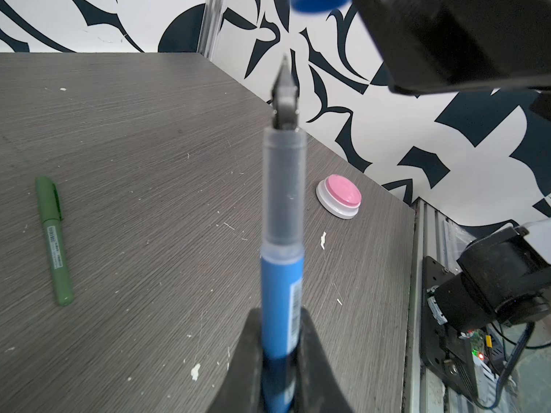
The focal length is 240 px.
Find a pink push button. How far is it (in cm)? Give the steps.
Pixel: (339, 196)
Opposite edges: (321, 181), (357, 210)
Size in the image = √((357 - 321)² + (210 - 181)²) = 46 px
True size ≈ 8.0 cm
Depth = focal length × true size / size in the image = 240 × 8.0 / 46 = 41.7 cm
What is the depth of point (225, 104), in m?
0.56
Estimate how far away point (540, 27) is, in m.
0.05
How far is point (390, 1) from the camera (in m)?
0.07
